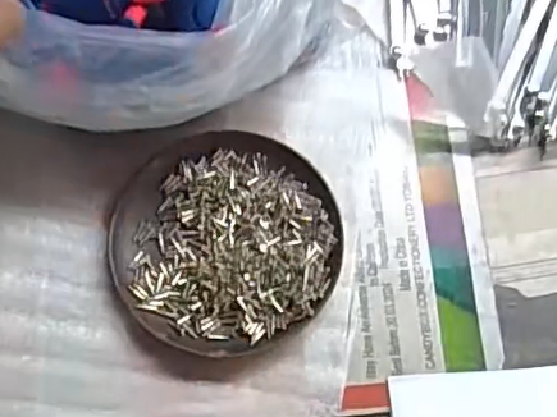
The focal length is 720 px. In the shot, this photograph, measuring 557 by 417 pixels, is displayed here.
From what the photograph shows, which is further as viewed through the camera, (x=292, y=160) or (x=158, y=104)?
(x=292, y=160)

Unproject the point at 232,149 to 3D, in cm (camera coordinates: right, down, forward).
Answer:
(-2.5, -3.2, 39.5)

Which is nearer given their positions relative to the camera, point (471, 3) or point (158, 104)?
point (158, 104)

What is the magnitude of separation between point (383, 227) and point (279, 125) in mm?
82

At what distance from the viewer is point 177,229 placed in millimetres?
385

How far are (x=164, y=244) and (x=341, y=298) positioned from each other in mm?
97

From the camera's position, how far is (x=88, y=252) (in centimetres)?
37.9

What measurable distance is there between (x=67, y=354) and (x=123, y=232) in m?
0.067

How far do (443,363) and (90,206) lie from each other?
204 mm

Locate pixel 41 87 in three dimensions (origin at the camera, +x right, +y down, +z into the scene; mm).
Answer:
(-111, -57, 342)

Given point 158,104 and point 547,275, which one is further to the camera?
point 547,275

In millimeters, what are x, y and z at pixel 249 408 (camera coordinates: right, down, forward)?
(-15, 101, 365)

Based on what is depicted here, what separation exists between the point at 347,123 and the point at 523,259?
0.398 ft

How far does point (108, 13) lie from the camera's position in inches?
13.20

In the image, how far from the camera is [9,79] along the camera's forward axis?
336 millimetres

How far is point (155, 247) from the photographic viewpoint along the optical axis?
38.0 cm

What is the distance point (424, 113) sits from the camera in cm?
41.3

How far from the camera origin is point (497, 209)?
39.9 centimetres

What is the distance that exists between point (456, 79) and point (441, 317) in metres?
0.136

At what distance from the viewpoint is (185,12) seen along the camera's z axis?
0.343m

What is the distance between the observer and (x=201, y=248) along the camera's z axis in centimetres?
38.1
